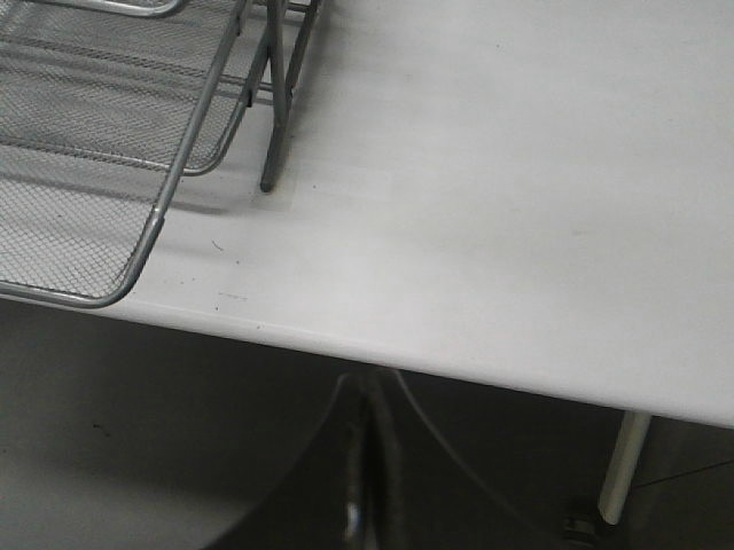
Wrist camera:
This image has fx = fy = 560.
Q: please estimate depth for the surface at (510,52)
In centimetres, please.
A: 52.3
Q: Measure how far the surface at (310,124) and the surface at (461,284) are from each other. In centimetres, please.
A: 18.5
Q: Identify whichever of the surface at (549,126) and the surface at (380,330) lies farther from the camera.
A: surface at (549,126)
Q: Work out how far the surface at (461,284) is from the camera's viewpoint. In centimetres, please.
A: 40.7
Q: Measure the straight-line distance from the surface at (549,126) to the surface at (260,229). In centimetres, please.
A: 25.9
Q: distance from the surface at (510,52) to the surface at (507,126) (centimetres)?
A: 9.1
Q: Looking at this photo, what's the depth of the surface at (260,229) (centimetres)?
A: 42.0
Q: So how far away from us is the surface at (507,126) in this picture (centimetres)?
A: 48.0
